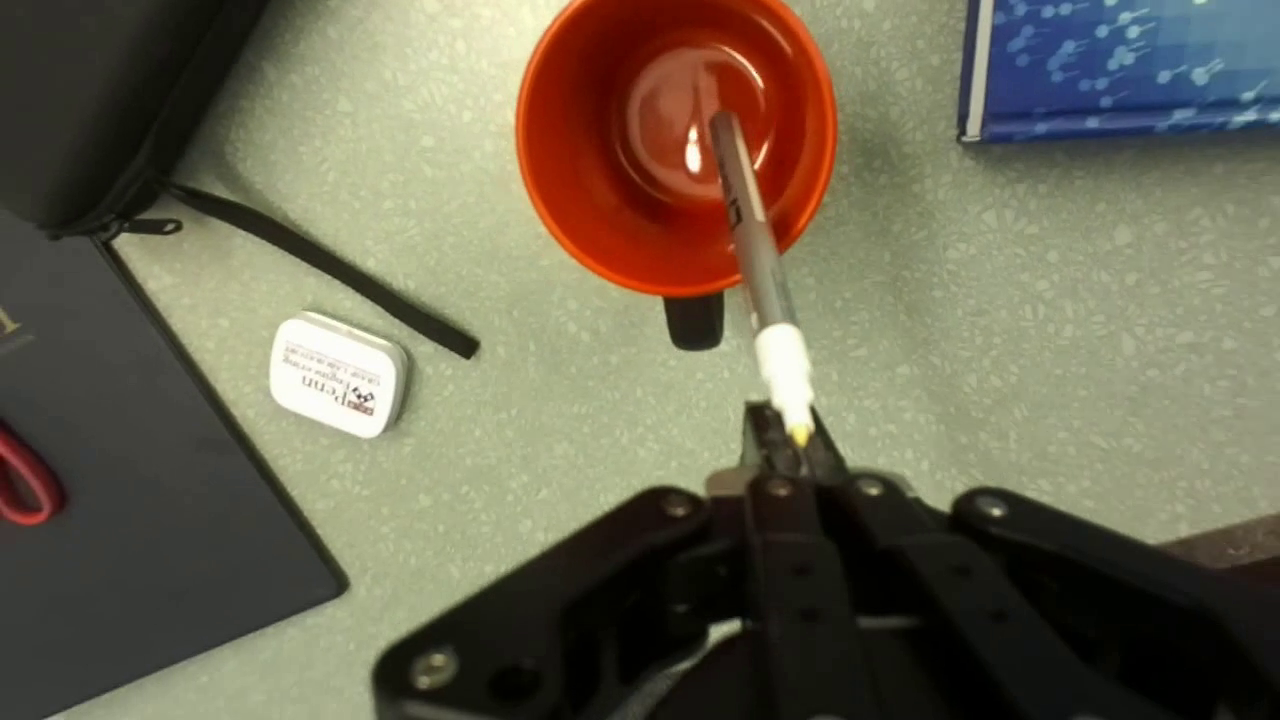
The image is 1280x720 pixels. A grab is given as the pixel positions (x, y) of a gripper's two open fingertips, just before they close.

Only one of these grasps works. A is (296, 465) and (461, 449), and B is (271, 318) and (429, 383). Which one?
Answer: B

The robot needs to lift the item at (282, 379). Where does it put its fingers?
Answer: [[333, 431], [359, 304]]

